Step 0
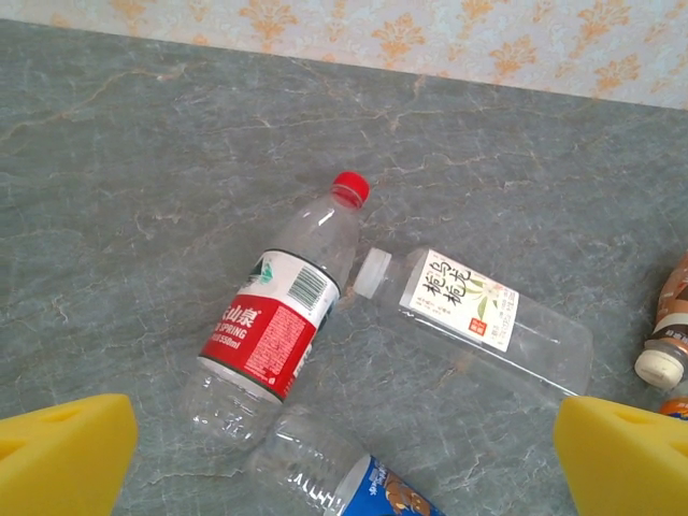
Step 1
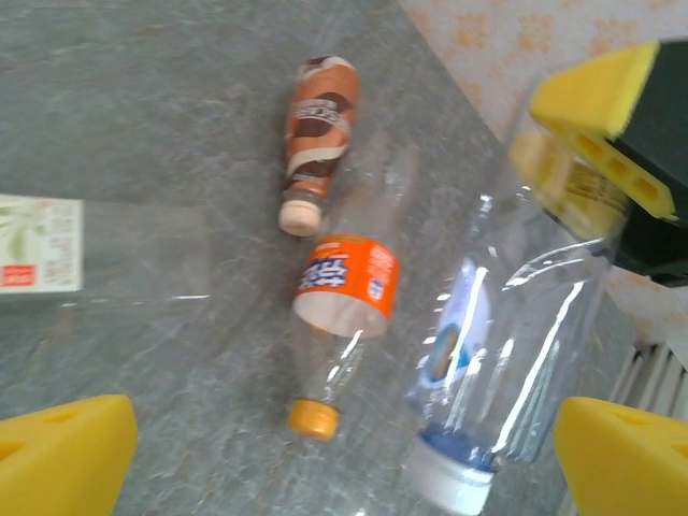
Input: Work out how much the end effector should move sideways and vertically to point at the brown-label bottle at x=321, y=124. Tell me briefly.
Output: Approximately 21 mm left and 20 mm up.
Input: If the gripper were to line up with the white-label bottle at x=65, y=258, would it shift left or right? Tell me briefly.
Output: left
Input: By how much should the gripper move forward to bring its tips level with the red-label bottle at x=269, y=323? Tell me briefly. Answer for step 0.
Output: About 163 mm along the axis.
